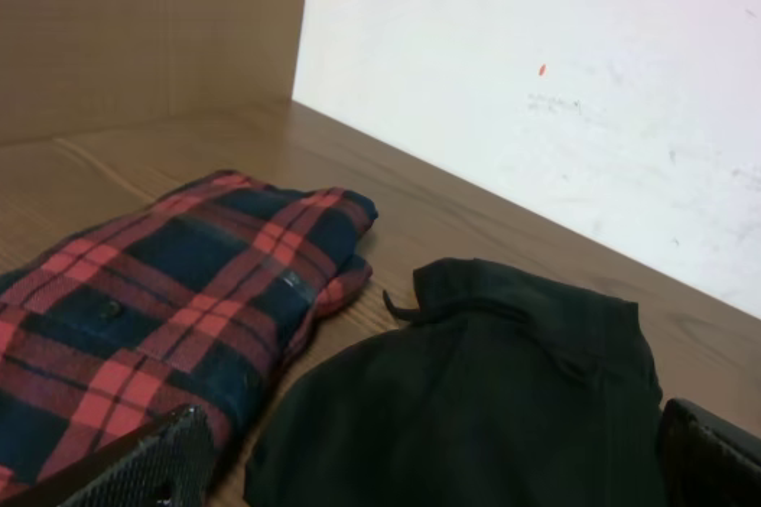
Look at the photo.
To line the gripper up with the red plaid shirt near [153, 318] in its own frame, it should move 13.8 cm to the left and 5.9 cm down.
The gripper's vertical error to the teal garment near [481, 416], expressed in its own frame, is 11.3 cm down.
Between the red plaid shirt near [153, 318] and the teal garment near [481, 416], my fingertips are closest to the teal garment.
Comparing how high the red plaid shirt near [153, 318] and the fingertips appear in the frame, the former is higher.
